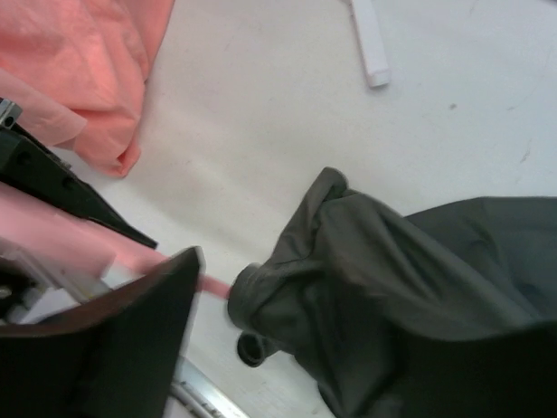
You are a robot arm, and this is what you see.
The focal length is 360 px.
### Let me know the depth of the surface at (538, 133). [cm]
The depth of the surface at (538, 133) is 46.2 cm.

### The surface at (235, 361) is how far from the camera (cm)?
From the lens, the surface at (235, 361) is about 43.1 cm away.

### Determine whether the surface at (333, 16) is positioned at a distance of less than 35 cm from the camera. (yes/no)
No

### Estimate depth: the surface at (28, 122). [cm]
The distance from the camera to the surface at (28, 122) is 34.8 cm.

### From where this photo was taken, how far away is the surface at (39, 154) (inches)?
The depth of the surface at (39, 154) is 7.6 in.

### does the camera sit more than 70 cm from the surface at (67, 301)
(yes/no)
No

